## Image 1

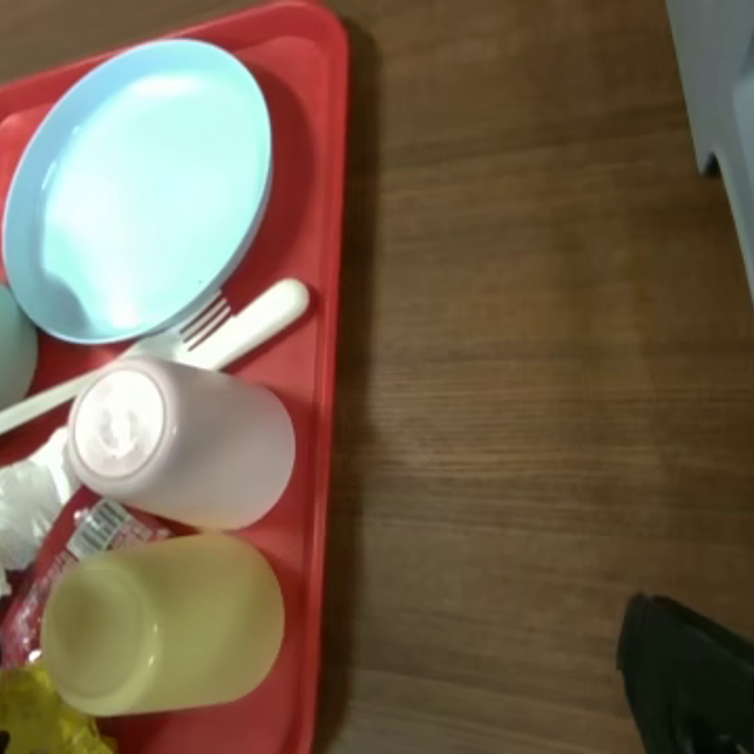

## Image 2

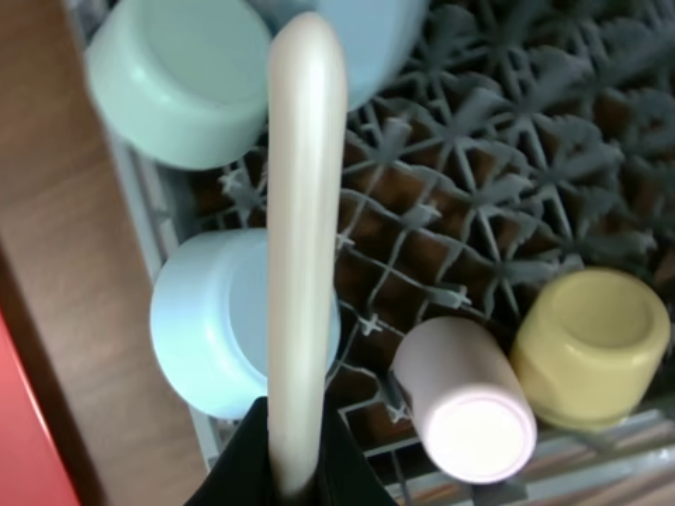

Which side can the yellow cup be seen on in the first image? left
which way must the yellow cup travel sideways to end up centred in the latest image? left
